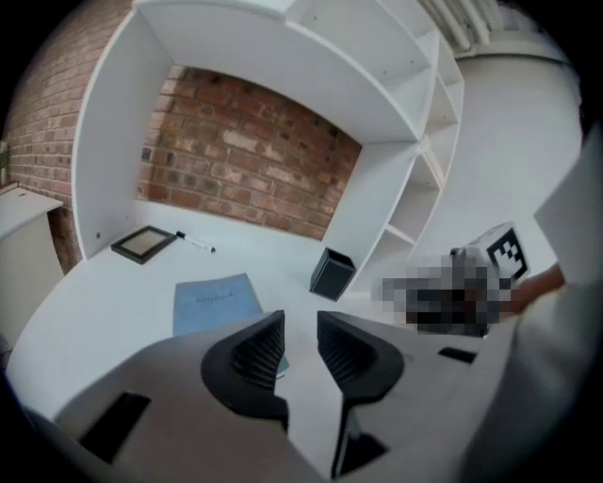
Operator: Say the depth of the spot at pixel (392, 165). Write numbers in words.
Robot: thirty-five centimetres
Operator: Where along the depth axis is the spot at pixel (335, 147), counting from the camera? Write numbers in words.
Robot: fifty-one centimetres
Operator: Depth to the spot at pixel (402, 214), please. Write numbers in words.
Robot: fifty-five centimetres
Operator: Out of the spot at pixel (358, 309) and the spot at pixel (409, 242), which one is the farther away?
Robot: the spot at pixel (409, 242)
